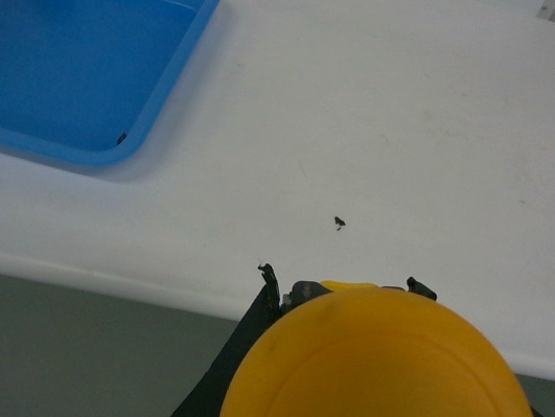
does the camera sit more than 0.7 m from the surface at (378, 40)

No.

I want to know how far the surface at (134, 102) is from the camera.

0.363 m or so.

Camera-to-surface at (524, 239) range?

Estimated at 0.359 m.

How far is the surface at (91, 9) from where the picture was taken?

Maybe 0.415 m.

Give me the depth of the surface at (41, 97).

Approximately 0.352 m.

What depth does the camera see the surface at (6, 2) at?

Its depth is about 0.403 m.

